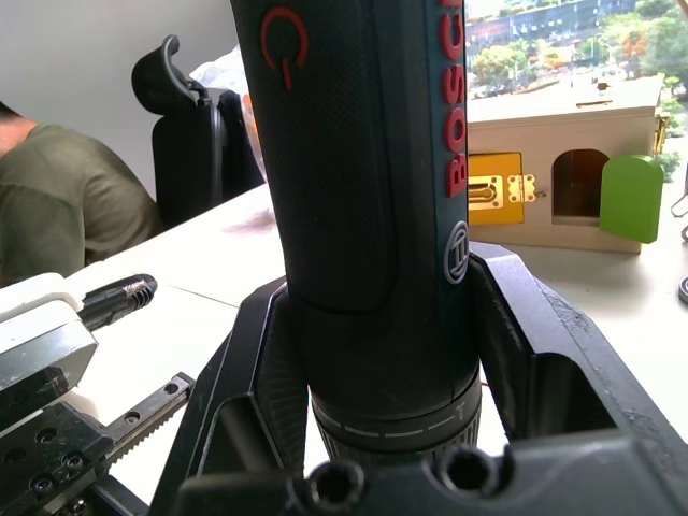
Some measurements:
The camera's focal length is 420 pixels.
Prompt: which one is more distant the seated person located at (65,230) or the point at (382,260)
Response: the seated person located at (65,230)

Prompt: Quick one: depth of the point at (11,183)?
Response: around 0.762 meters

Prompt: how far the seated person located at (65,230) from the point at (619,113)
Response: around 0.868 meters

